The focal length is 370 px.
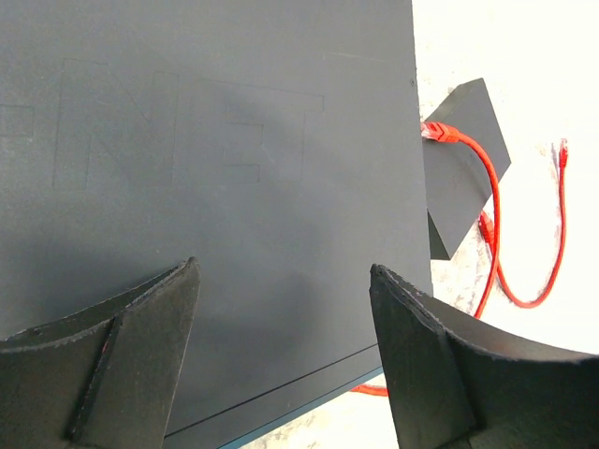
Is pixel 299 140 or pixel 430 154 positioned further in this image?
pixel 430 154

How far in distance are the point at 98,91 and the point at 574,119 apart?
0.70 m

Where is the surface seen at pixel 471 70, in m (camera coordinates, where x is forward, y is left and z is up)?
(0.389, -0.185, 0.168)

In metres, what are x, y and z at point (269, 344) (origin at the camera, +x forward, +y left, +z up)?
(0.181, 0.014, -0.058)

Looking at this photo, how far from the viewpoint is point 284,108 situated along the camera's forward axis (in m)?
0.19

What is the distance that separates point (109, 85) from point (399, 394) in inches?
5.87

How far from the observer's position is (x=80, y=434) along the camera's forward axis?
7.3 cm

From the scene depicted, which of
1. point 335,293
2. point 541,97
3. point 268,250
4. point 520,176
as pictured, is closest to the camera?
point 268,250

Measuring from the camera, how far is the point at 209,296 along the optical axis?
0.532ft

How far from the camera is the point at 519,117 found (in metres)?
0.46

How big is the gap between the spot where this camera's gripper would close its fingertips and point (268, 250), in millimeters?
33

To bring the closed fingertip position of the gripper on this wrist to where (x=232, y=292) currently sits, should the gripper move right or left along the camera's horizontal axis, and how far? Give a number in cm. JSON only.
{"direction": "left", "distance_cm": 2.4}

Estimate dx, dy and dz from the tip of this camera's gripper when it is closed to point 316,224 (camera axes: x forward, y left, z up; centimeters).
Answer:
(5.1, -1.6, 1.9)

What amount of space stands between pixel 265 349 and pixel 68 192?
0.11m

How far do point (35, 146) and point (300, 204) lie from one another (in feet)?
0.38

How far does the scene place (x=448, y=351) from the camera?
7.4cm

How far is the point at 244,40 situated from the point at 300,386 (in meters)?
0.18

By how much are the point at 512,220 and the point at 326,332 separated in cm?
35.2

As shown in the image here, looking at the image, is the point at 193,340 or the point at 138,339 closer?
the point at 138,339

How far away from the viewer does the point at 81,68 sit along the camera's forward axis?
0.13m

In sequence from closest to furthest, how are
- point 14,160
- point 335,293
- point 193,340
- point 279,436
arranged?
point 14,160
point 193,340
point 335,293
point 279,436

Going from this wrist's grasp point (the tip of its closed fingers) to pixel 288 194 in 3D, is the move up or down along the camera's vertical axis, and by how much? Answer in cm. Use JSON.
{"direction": "up", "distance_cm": 3.5}

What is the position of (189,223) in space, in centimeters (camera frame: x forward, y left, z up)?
(15.7, 4.7, 0.2)

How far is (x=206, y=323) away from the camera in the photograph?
16.1cm

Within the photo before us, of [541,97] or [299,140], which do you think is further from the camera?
[541,97]

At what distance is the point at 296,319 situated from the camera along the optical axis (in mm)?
191

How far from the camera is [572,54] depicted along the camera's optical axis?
537 millimetres
